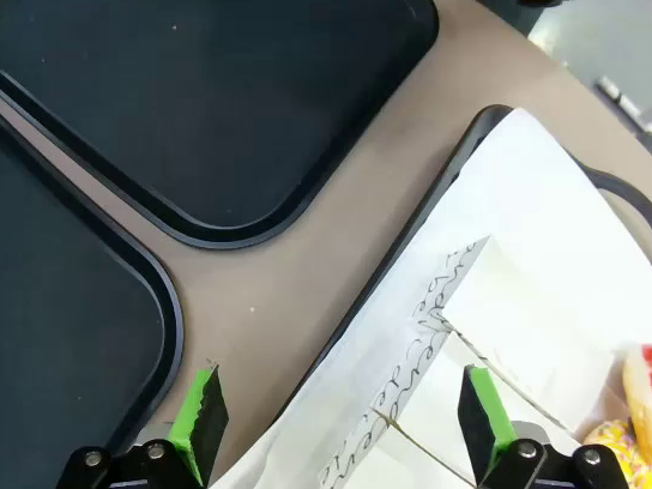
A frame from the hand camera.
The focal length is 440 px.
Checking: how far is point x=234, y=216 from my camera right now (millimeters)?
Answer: 218mm.
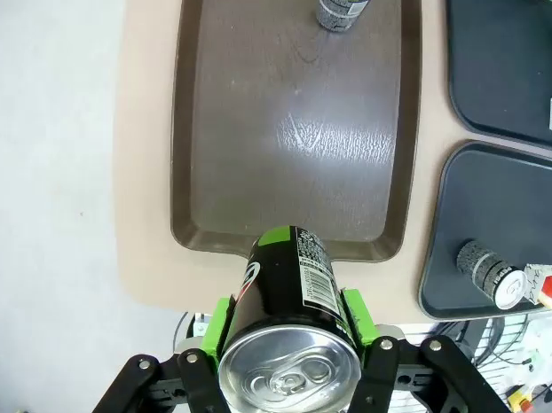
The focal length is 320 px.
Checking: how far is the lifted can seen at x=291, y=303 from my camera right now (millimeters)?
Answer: 108mm.
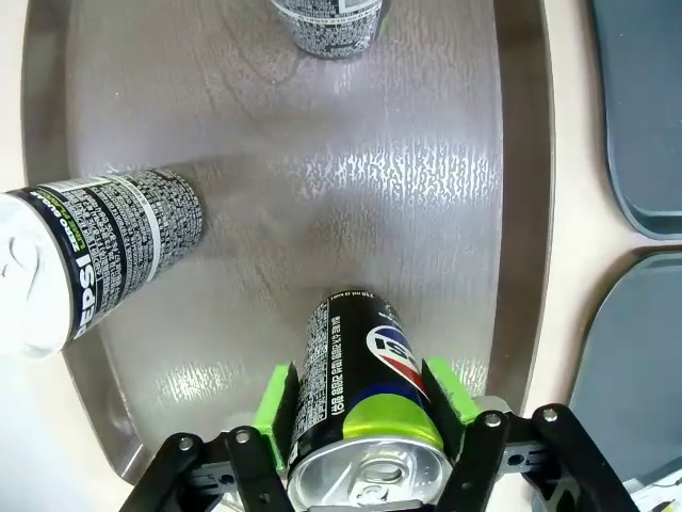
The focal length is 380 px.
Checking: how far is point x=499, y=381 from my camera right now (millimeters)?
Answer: 228mm.
